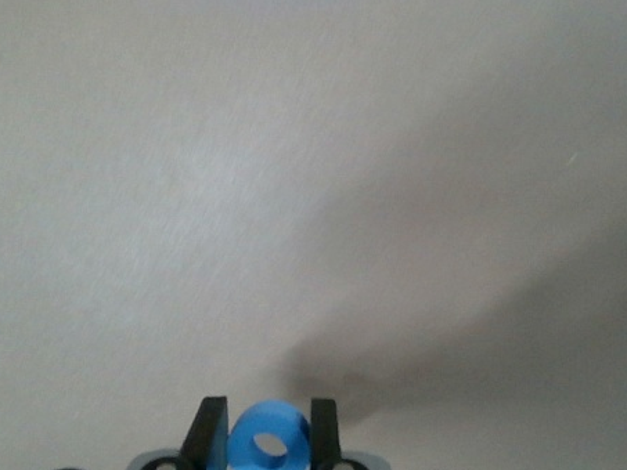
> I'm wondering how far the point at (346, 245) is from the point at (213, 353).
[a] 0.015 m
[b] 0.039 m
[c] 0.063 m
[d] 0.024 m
c
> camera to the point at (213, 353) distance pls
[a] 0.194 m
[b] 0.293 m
a
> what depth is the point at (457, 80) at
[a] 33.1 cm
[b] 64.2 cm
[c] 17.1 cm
c
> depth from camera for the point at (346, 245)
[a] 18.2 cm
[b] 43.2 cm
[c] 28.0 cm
a
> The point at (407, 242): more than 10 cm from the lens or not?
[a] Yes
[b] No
a
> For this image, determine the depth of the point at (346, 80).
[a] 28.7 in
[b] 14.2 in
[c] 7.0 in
c
